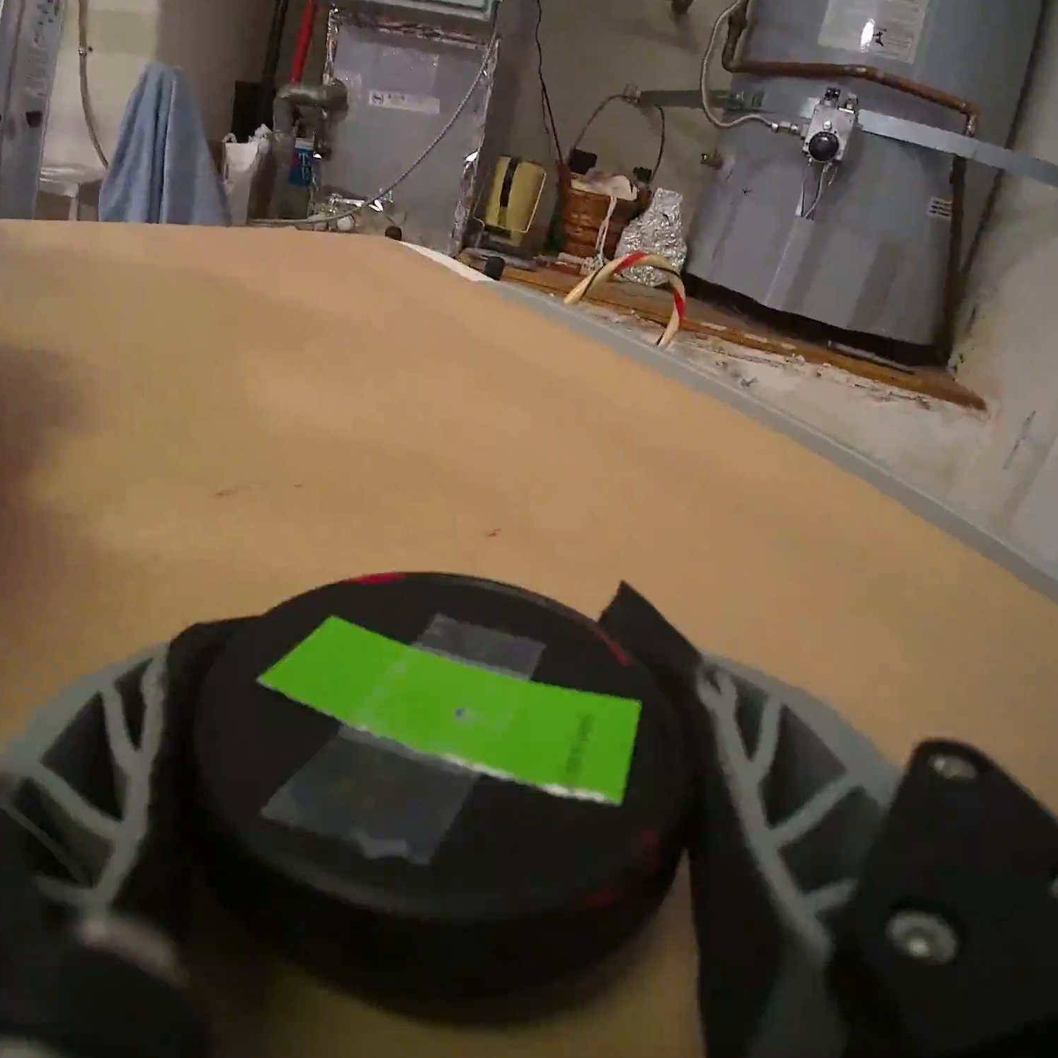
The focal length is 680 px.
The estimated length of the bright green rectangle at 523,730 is 50 millimetres.
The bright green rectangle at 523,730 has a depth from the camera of 88 millimetres.
